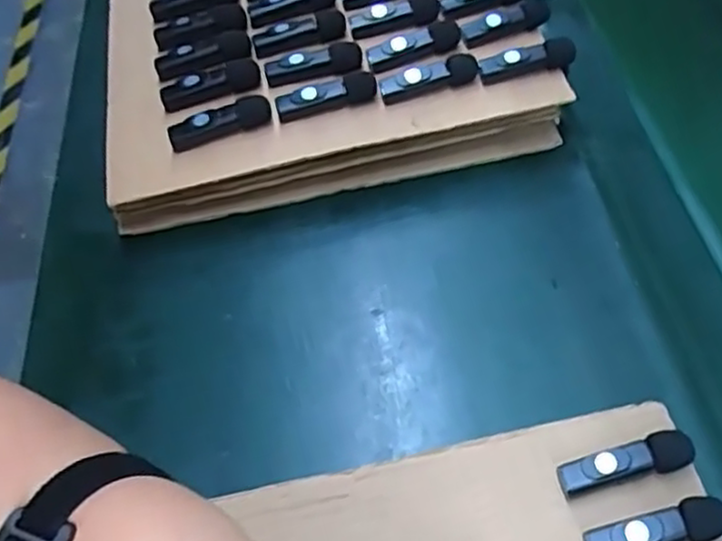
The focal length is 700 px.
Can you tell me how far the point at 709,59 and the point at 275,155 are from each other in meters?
0.481

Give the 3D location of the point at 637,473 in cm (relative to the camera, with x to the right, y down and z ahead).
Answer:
(13.2, 9.7, 32.4)

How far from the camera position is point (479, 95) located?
17.76 inches

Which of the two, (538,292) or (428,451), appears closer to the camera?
(428,451)

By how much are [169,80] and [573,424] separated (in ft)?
1.113

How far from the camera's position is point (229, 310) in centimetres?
42.0

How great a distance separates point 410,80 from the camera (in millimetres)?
445

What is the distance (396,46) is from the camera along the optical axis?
0.461 meters

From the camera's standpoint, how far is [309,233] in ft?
1.506

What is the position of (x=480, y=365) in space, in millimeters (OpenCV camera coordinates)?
(67, 53, 385)

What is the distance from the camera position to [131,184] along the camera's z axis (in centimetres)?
43.8

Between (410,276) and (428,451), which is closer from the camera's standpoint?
(428,451)

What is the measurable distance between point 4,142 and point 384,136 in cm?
142.3

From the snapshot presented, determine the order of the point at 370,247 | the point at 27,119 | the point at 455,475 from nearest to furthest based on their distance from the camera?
1. the point at 455,475
2. the point at 370,247
3. the point at 27,119

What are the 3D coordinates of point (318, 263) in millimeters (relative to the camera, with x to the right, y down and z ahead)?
(-26, -4, 443)

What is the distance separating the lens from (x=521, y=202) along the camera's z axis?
448 mm

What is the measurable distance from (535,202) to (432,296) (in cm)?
9.7

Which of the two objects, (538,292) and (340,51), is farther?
(340,51)

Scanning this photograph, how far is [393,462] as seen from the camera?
35.7 cm

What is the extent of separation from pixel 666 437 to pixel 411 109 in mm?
249

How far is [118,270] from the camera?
1.501 ft

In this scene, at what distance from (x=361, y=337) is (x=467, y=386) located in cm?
6.8

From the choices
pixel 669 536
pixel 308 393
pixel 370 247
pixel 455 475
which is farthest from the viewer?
pixel 370 247
